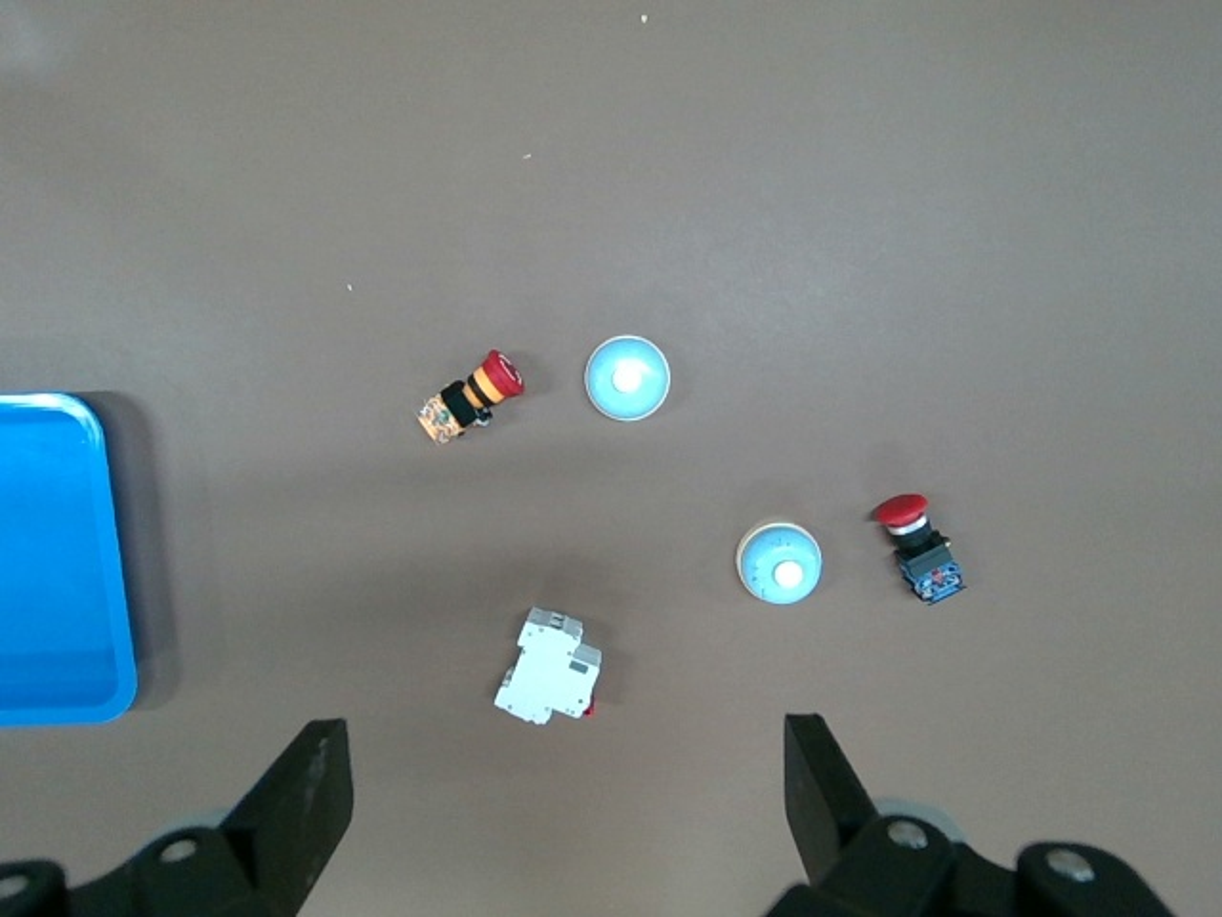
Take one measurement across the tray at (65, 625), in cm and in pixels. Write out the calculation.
Actual size ≈ 26.0 cm
Edges: (68, 396), (68, 723)
Size in the image = 723 - 396 = 327 px
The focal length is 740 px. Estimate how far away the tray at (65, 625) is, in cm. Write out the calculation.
Depth = focal length * actual size / size in the image = 740 * 26.0 / 327 = 58.8 cm
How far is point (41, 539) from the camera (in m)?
0.59
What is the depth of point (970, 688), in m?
0.59
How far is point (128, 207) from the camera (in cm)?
56.1
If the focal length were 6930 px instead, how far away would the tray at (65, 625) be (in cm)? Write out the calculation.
Depth = focal length * actual size / size in the image = 6930 * 26.0 / 327 = 551.0 cm
